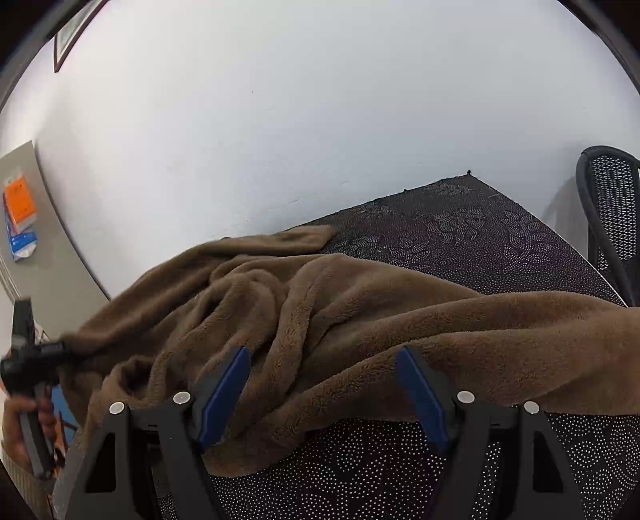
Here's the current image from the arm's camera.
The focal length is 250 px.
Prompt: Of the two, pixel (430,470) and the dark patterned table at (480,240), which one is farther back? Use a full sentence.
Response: Comparing pixel (430,470) with the dark patterned table at (480,240), the object at greater depth is the dark patterned table at (480,240).

